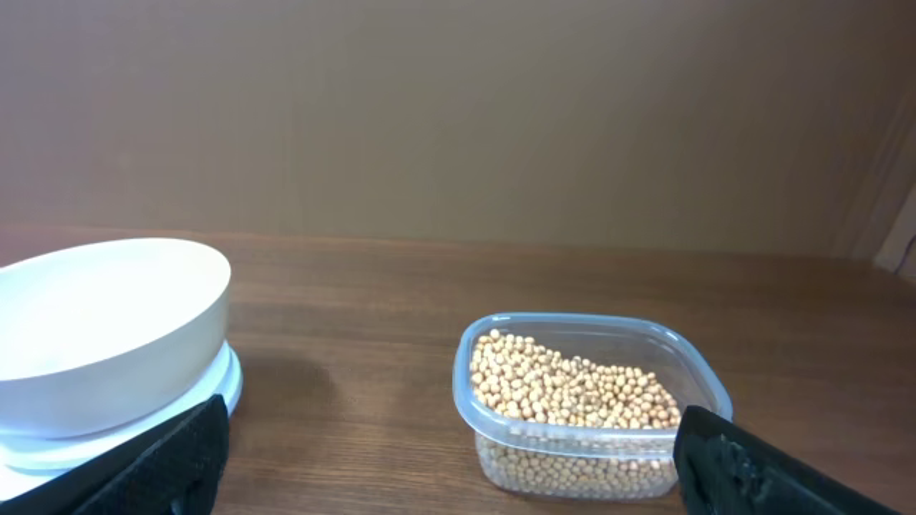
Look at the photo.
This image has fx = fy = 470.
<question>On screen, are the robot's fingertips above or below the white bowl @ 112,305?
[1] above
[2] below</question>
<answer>2</answer>
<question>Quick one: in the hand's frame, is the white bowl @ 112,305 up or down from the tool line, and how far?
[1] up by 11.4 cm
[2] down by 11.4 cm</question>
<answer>2</answer>
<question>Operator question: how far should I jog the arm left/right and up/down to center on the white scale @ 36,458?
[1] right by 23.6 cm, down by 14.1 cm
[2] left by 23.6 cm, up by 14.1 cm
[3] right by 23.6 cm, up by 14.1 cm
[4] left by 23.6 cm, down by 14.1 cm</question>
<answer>4</answer>
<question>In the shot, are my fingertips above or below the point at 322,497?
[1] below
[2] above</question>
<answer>2</answer>
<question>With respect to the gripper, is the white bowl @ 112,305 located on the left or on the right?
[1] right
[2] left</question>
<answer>2</answer>
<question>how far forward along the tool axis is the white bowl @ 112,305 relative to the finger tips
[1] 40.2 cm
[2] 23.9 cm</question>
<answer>2</answer>
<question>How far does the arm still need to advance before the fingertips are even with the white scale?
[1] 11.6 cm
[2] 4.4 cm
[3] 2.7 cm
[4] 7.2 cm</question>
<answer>1</answer>
